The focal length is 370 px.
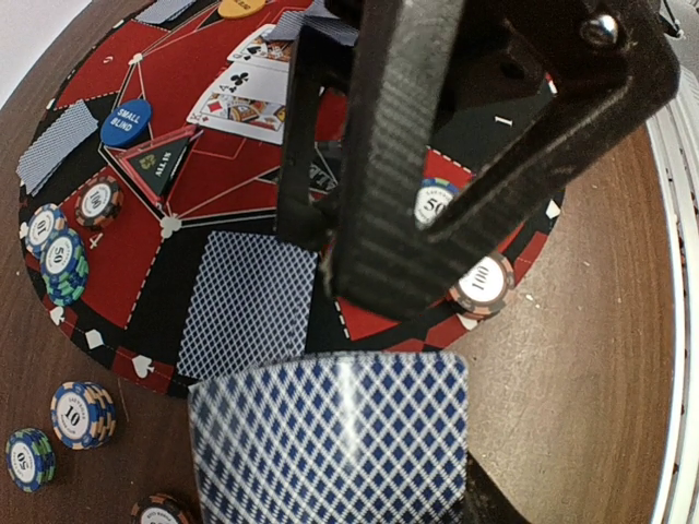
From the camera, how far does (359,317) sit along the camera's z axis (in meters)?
0.193

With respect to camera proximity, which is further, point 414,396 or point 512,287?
point 512,287

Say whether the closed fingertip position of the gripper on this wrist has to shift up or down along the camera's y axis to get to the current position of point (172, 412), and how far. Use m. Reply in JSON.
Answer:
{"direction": "down", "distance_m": 0.025}

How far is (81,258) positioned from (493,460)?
27.6cm

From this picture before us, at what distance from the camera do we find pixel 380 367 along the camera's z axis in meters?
0.064

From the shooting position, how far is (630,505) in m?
0.155

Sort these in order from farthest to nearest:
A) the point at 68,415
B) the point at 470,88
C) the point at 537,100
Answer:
the point at 537,100 → the point at 68,415 → the point at 470,88

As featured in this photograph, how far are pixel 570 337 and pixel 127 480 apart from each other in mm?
275

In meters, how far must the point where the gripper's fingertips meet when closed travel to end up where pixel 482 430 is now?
0.109

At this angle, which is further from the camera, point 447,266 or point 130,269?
point 130,269

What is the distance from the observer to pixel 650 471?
0.529ft

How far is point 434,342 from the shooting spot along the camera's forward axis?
189mm

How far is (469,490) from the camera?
0.067 metres

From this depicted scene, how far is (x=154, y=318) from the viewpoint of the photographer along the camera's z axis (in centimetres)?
19.1

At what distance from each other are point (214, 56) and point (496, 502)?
1.124ft

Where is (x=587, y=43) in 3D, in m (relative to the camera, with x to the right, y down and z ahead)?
(0.040, -0.040, 0.047)

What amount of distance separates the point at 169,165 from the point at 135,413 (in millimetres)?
160

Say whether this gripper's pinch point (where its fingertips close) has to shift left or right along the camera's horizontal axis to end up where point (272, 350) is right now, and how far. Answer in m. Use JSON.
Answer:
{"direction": "left", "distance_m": 0.046}

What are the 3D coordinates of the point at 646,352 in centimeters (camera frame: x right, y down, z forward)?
(18.7, 5.2, 18.6)

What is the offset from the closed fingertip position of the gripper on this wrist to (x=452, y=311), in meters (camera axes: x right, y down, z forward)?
(0.049, -0.032, 0.101)

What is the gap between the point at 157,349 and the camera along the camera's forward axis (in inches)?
7.31

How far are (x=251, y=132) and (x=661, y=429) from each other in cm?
34.1

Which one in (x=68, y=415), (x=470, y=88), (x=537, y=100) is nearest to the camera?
(x=470, y=88)

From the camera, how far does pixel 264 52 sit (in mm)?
254

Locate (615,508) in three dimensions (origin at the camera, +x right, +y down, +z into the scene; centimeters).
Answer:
(15.7, 14.4, 15.6)

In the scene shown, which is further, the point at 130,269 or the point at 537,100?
the point at 537,100

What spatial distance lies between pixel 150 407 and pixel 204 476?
15.3 cm
